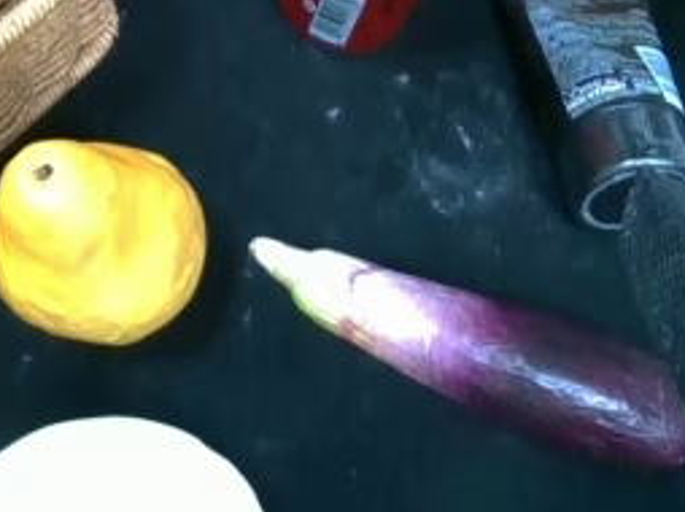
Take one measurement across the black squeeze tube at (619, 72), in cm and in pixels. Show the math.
Actual size ≈ 5.4 cm
Edge pixels: (539, 102), (665, 56)
Apparent size = √((665 - 539)² + (102 - 56)²) = 134 px
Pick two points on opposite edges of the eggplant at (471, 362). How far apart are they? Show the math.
Actual size ≈ 3.6 cm
Edge pixels: (459, 399), (492, 299)
Apparent size = √((492 - 459)² + (399 - 299)²) = 105 px
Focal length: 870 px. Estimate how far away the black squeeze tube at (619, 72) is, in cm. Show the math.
Distance from the camera = focal length × actual size / apparent size = 870 × 5.4 / 134 = 35.1 cm
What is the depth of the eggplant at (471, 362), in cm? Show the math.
Distance from the camera = focal length × actual size / apparent size = 870 × 3.6 / 105 = 29.8 cm
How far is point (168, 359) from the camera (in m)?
0.313
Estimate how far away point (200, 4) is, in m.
0.369
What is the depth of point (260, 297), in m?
0.326
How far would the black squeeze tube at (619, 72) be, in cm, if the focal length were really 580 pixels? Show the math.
Distance from the camera = focal length × actual size / apparent size = 580 × 5.4 / 134 = 23.4 cm
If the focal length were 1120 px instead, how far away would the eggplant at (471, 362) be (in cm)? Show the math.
Distance from the camera = focal length × actual size / apparent size = 1120 × 3.6 / 105 = 38.4 cm
